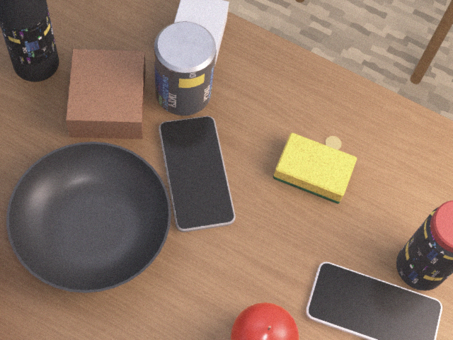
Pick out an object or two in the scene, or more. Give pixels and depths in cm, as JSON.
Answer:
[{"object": "can", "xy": [184, 67], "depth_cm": 90.7}]

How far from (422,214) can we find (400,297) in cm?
11.9

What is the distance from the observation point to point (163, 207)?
91.4 centimetres

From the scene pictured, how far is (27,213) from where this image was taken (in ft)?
2.985

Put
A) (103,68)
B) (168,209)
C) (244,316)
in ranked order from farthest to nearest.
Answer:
(103,68)
(168,209)
(244,316)

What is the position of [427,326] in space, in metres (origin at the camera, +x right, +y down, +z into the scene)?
(0.233, 0.181, 0.898)

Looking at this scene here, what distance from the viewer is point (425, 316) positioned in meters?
0.903

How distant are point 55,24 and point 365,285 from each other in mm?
537

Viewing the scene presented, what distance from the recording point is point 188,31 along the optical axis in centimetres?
92.9

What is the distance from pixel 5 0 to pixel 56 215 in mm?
256

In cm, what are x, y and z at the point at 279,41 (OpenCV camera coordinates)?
(7.3, -17.7, 106.7)

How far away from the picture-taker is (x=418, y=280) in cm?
89.6

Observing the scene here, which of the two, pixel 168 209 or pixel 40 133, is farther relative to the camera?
pixel 40 133

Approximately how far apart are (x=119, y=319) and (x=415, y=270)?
0.343m

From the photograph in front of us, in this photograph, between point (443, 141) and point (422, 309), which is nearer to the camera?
point (422, 309)

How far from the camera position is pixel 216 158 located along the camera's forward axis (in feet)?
3.189

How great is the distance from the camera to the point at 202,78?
0.933 metres

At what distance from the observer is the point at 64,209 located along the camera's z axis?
0.932 m
